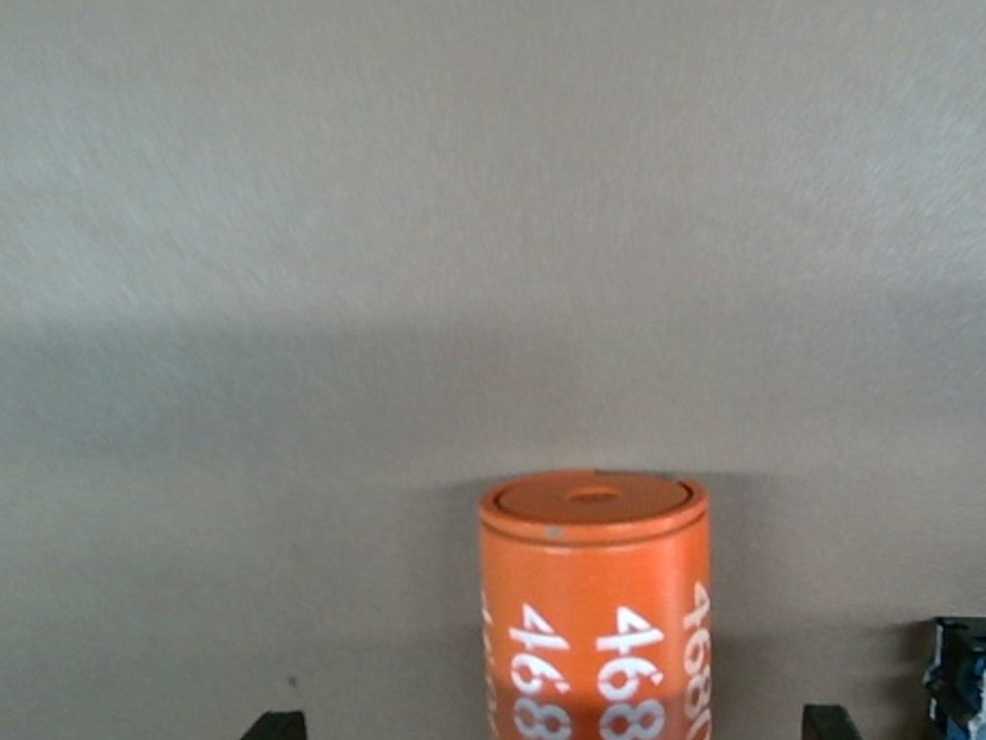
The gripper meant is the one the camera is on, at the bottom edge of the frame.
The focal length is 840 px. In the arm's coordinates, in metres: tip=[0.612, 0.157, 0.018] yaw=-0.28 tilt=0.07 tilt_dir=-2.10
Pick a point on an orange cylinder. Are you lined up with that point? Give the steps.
Orange cylinder: at (596, 704)
Spot straight below the gripper: (560, 726)
Error right in the picture ≈ 0.007 m
Error up in the picture ≈ 0.010 m
Picture right, in the arm's axes = (cos(yaw), sin(yaw)) = (cos(-0.28), sin(-0.28)) = (0.961, -0.276)
Picture up, in the arm's axes = (-sin(yaw), cos(yaw)) = (0.276, 0.961)
Move = error right * picture right + error up * picture up = 0.007 * (0.961, -0.276) + 0.010 * (0.276, 0.961) = (0.009, 0.008) m
Target = tip + move = (0.612, 0.157) + (0.009, 0.008) = (0.621, 0.165) m
Length of the move = sqrt(0.009^2 + 0.008^2) = 0.012 m
Lined up (within 0.02 m)? 0.012 < 0.02, so yes
